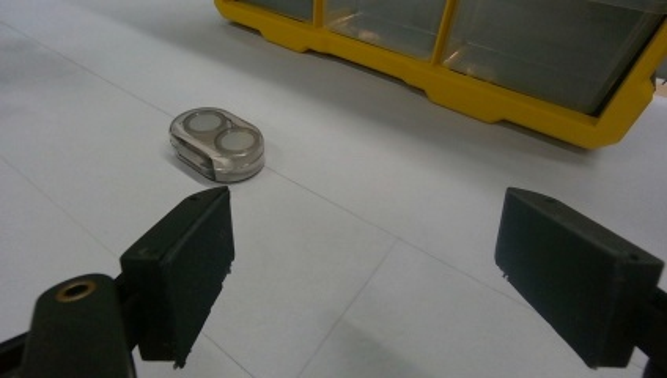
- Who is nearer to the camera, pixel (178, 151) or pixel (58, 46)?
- Closer: pixel (178, 151)
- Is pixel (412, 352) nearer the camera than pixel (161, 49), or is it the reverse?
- Pixel (412, 352), by the look of it.
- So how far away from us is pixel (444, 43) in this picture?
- Close to 0.264 m.
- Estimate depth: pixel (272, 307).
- Somewhere near 0.149 m.
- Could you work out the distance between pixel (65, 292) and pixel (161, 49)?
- About 0.334 m apart.
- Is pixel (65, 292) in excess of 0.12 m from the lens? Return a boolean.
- False
